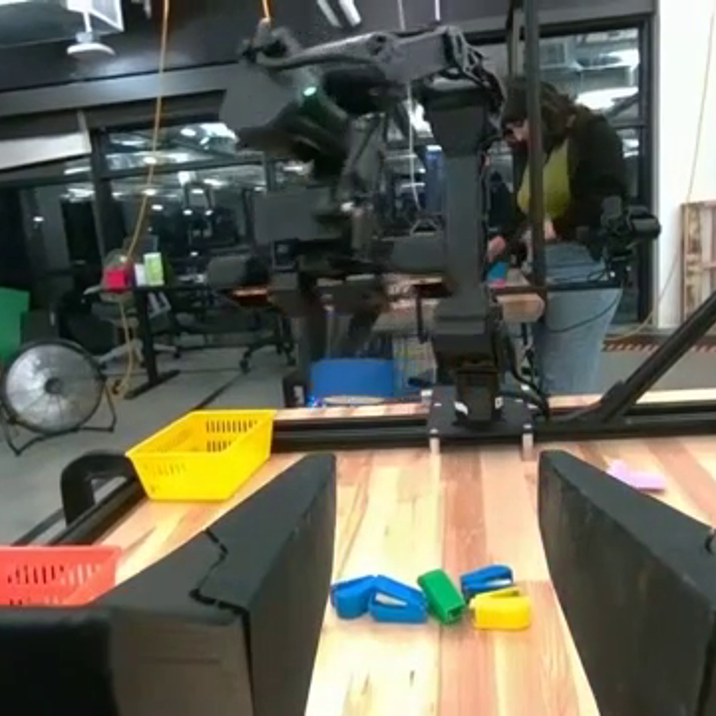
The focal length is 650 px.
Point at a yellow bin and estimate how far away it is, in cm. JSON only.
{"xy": [176, 460], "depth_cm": 66.1}
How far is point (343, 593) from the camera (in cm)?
44.9
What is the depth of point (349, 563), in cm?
52.0
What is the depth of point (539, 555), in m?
0.506
